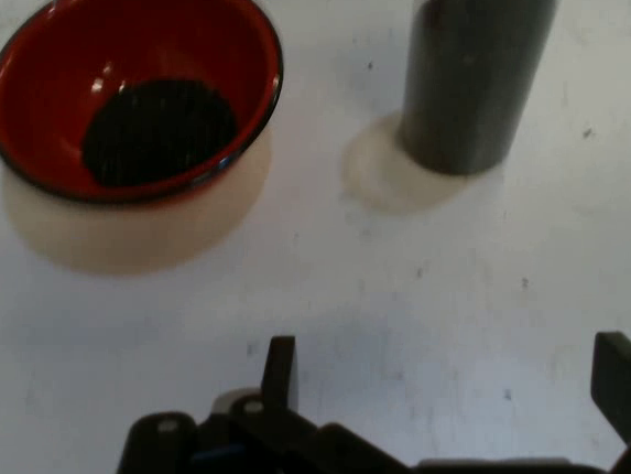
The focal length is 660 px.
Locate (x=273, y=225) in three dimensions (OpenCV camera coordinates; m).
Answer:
(-0.023, -0.006, 0.370)

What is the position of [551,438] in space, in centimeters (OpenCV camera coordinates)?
(10.7, 9.2, 30.5)

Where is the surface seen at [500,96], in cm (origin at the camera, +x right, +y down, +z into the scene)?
(8.9, -6.8, 32.3)

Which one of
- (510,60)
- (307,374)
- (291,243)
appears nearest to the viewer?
(510,60)

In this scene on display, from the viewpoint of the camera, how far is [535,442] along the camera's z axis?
1.000 ft

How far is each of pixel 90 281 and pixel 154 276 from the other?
35 millimetres

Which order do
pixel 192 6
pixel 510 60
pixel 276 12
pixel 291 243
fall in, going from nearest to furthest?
pixel 510 60, pixel 291 243, pixel 192 6, pixel 276 12

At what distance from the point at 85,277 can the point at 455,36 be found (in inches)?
8.95

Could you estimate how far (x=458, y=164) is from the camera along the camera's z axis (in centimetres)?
36.8

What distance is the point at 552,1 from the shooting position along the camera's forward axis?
283mm

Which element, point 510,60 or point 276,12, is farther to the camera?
point 276,12

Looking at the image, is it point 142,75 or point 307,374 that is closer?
point 307,374

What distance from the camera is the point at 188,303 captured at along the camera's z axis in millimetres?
352

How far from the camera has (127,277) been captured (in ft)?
1.189

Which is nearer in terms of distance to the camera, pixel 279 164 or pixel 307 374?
pixel 307 374

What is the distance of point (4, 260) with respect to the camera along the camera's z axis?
37.3 cm

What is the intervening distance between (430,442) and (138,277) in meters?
0.174

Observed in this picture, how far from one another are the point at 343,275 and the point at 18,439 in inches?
7.02

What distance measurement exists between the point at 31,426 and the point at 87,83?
7.93 inches

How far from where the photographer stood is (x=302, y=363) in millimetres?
332

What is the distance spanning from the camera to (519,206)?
1.194 feet

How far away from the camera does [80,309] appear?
35.5 centimetres

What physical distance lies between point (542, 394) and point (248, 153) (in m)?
0.208
